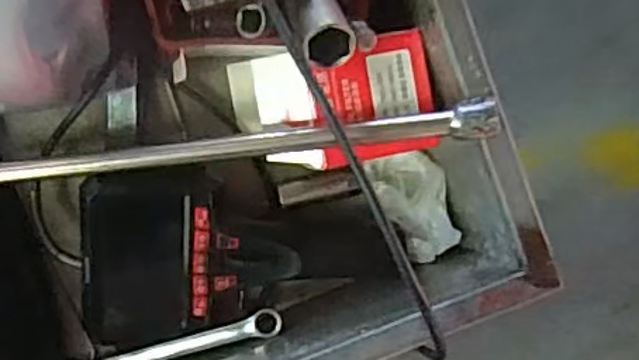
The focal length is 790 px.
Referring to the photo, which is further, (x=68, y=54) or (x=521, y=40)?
(x=521, y=40)

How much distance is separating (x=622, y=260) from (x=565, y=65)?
42.0 cm

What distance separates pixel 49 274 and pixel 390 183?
0.867ft

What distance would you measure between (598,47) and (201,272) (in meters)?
1.365

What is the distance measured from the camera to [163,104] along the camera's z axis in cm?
57.1

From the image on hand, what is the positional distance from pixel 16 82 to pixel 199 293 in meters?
0.224

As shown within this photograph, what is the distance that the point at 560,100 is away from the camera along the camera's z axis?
1.739 meters

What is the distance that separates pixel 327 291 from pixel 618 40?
1.287 metres

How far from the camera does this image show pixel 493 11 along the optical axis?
1.711 meters

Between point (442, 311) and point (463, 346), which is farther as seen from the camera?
point (463, 346)

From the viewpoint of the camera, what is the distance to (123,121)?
56.6cm

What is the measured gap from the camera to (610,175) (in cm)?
173.0

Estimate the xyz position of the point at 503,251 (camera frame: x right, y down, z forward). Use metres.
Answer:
(0.119, 0.046, 0.540)

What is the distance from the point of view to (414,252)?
584 millimetres

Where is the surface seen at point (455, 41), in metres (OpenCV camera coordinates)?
(0.084, -0.087, 0.505)

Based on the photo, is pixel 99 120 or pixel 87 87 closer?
pixel 87 87

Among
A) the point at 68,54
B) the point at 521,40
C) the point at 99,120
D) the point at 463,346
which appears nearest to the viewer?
the point at 68,54

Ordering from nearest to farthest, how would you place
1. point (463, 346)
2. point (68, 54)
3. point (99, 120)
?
point (68, 54) < point (99, 120) < point (463, 346)

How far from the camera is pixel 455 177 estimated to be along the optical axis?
58.6cm

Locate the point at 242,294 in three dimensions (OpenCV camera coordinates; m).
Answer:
(-0.058, 0.086, 0.595)

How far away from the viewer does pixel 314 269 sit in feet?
1.916

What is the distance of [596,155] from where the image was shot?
1.737 metres

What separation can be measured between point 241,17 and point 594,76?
137.0 centimetres
